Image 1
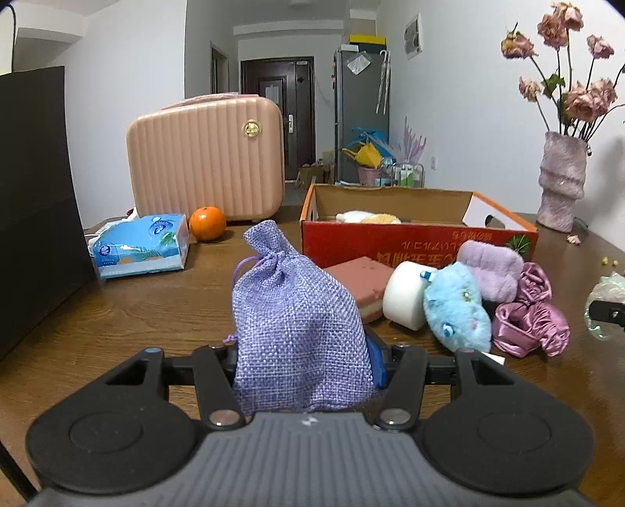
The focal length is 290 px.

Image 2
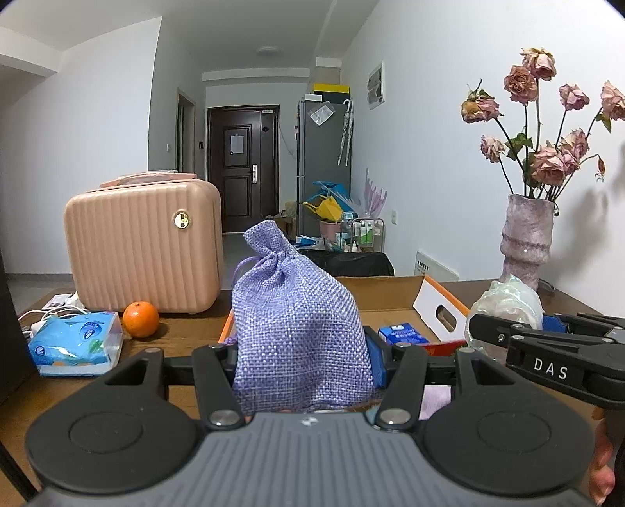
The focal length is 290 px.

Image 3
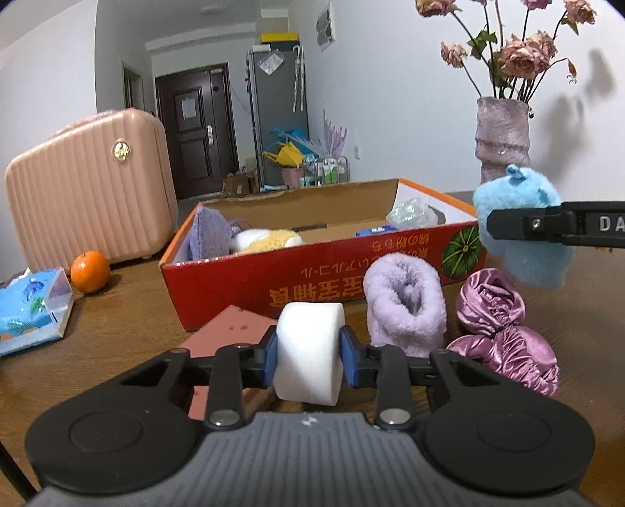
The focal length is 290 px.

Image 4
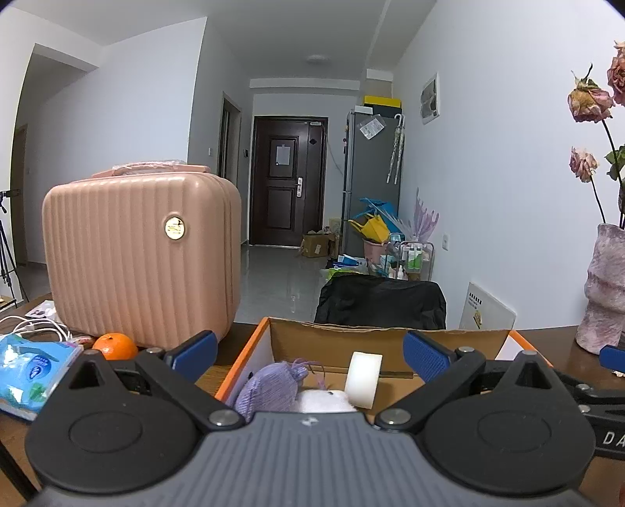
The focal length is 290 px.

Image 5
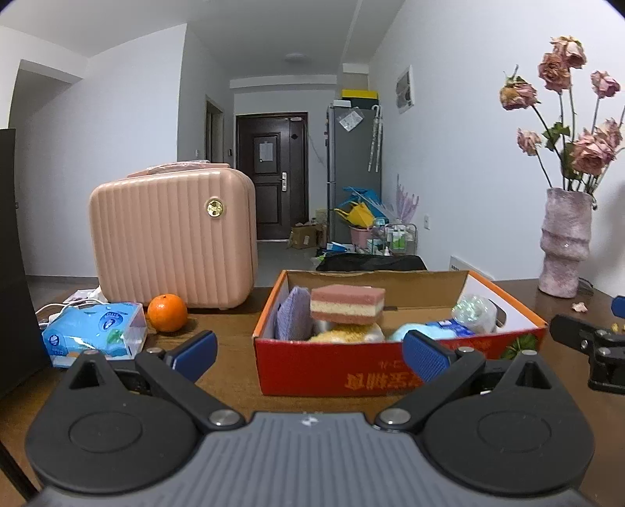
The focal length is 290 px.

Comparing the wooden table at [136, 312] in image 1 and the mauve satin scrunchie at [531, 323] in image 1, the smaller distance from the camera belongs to the mauve satin scrunchie.
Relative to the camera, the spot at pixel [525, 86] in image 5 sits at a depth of 29 centimeters.
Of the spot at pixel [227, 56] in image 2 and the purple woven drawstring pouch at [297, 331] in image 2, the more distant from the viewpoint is the spot at pixel [227, 56] in image 2.
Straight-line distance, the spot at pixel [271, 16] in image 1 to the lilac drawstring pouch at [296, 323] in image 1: 460 centimeters.
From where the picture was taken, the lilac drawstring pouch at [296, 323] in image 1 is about 11 centimeters away.
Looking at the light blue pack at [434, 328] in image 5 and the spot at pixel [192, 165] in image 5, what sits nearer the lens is the light blue pack at [434, 328] in image 5.
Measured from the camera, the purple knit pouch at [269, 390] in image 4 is 19 centimeters away.
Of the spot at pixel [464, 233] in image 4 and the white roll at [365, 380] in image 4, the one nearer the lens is the white roll at [365, 380] in image 4.
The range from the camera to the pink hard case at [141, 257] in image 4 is 30 centimeters.
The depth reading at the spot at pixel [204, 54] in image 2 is 296 centimeters.
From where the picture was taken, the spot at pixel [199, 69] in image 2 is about 338 centimeters away.
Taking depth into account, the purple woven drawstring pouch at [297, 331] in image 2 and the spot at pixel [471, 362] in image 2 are 7 centimeters apart.
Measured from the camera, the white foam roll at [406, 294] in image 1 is 23 centimeters away.
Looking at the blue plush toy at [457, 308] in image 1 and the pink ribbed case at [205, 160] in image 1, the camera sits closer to the blue plush toy.
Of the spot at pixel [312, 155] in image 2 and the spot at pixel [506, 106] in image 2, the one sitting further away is the spot at pixel [312, 155] in image 2.
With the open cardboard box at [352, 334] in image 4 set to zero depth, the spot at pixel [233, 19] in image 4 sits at 171 centimeters.
